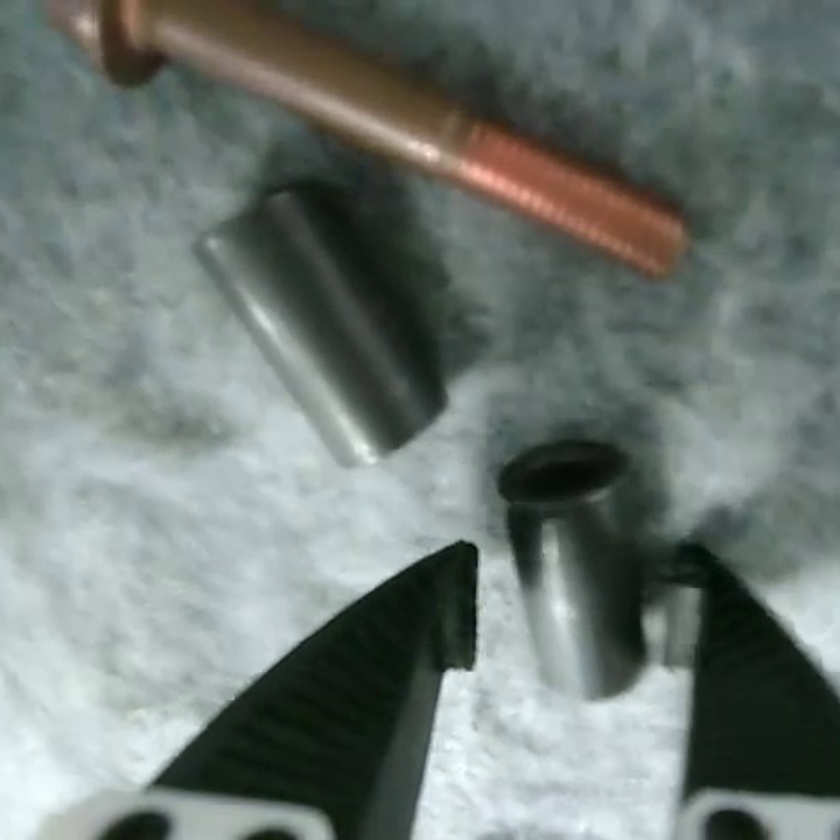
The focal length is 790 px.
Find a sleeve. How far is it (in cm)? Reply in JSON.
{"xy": [569, 532], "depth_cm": 9.1}
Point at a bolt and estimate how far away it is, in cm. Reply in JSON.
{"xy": [375, 114], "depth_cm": 7.6}
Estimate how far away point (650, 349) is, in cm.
8.9
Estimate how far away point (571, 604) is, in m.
0.095
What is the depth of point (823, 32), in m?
0.071
